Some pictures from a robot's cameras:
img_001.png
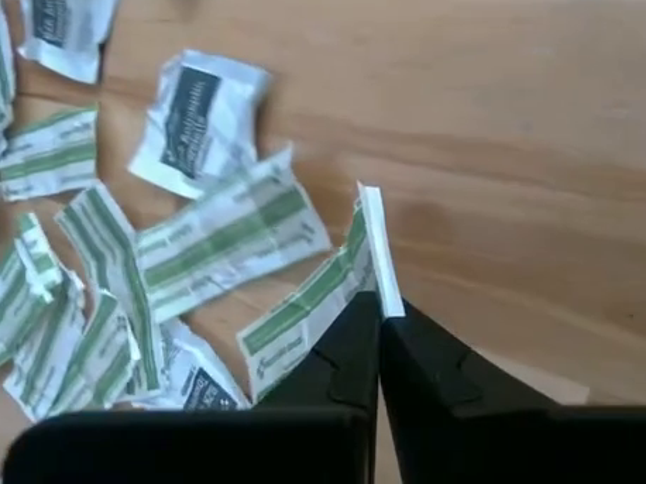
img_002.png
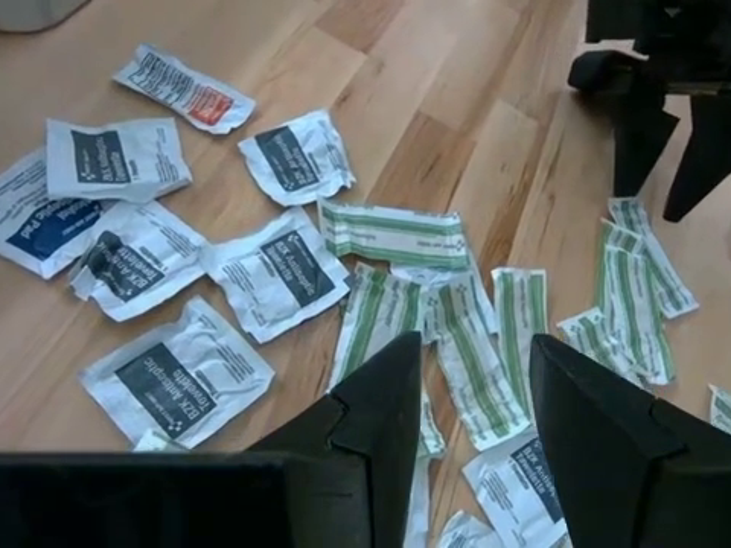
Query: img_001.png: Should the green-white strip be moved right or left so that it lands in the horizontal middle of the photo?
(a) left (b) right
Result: (b) right
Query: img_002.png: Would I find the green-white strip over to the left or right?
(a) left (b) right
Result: (b) right
